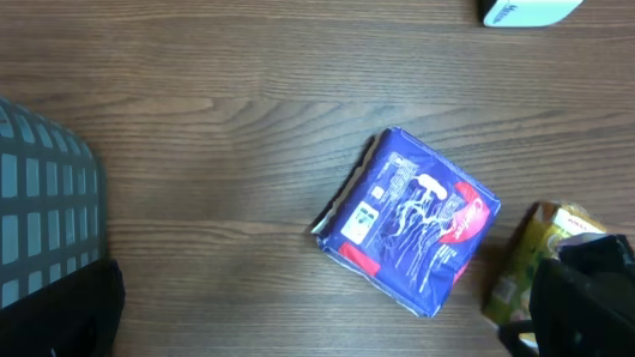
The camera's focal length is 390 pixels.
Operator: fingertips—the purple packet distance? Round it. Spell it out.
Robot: Twenty-six centimetres
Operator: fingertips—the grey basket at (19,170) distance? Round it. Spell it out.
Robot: Twenty-three centimetres
